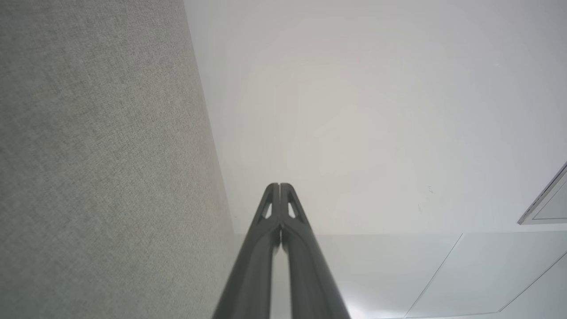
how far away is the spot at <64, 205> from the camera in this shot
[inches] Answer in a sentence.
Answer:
The distance from the camera to the spot at <64, 205> is 5.0 in.
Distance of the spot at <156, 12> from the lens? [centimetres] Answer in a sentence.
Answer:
The spot at <156, 12> has a depth from the camera of 22.6 cm.
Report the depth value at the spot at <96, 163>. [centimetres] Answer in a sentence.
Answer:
The camera is separated from the spot at <96, 163> by 14.8 cm.
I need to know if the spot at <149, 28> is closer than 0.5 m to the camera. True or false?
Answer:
true
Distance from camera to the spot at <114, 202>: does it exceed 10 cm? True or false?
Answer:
true
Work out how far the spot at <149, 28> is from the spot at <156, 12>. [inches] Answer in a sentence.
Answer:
The estimated distance from the spot at <156, 12> to the spot at <149, 28> is 1.2 in.
